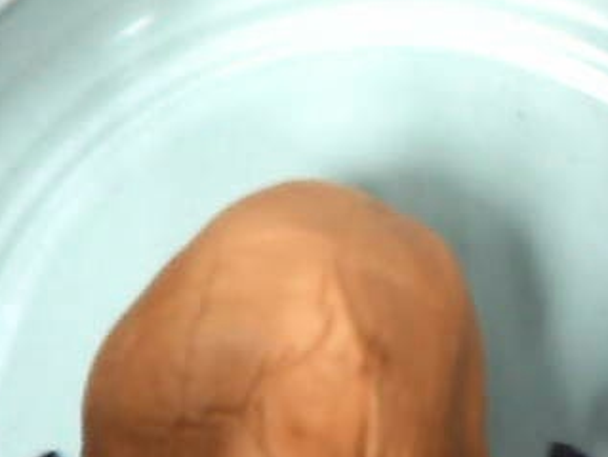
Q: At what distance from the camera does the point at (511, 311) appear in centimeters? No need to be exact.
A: 15 centimetres
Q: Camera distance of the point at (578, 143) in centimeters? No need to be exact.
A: 15 centimetres
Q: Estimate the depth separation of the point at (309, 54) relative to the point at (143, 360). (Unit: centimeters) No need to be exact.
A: 6 centimetres
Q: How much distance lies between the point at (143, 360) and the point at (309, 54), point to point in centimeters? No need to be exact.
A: 8 centimetres
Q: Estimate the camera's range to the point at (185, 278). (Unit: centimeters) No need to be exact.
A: 11 centimetres
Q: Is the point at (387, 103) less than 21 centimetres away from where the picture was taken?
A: yes
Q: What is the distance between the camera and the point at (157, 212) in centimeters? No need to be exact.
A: 16 centimetres
